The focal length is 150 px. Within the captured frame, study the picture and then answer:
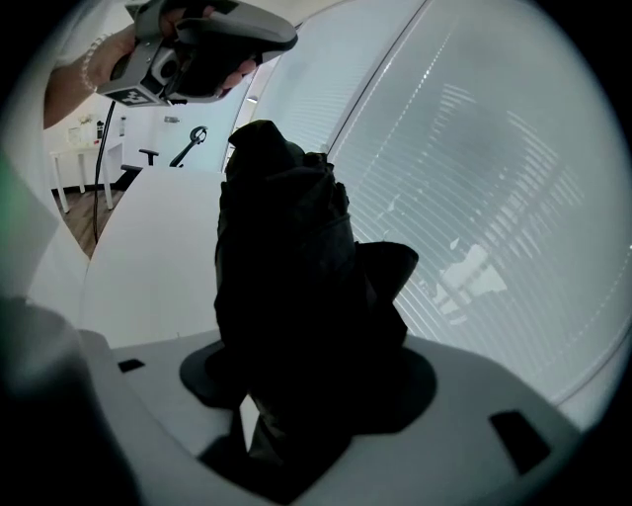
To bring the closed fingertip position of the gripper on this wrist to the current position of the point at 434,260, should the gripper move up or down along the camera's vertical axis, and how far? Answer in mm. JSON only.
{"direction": "up", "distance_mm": 31}

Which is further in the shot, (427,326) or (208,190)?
(208,190)

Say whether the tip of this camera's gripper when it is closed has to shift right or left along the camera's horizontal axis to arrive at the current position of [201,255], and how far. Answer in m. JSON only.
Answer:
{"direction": "left", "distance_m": 0.246}

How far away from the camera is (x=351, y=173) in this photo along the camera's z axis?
1.462 feet

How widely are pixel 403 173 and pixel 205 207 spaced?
585 mm

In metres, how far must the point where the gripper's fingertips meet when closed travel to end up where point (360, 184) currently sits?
0.439

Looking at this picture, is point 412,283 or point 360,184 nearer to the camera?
point 412,283

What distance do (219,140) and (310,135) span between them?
5.227 ft

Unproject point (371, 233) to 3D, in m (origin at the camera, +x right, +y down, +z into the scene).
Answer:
(0.163, -0.052, 0.421)

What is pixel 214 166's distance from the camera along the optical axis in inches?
58.09

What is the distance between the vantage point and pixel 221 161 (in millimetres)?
1497

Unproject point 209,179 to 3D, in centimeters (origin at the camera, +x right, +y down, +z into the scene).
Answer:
(-44.8, -30.3, 51.4)

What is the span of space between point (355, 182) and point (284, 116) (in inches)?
25.19

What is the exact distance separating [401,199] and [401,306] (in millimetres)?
293

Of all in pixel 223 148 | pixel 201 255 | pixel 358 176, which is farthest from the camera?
pixel 223 148

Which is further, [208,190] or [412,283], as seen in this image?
[208,190]

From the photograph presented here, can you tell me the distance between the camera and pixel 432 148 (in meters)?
0.272

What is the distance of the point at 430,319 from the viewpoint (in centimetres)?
31.2

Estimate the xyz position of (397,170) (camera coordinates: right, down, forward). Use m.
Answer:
(0.220, -0.219, 0.346)

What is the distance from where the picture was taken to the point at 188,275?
0.237 meters

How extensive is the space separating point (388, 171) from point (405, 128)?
13.6 centimetres

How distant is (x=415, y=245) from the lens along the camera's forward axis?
0.338m

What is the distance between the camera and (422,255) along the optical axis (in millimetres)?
327

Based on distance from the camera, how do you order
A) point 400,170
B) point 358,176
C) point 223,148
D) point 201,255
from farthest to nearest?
point 223,148 → point 358,176 → point 400,170 → point 201,255

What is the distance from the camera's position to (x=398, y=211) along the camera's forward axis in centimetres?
36.1

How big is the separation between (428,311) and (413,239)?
7.57 inches

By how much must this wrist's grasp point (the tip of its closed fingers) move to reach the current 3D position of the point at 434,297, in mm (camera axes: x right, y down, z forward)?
(302, 64, 201)
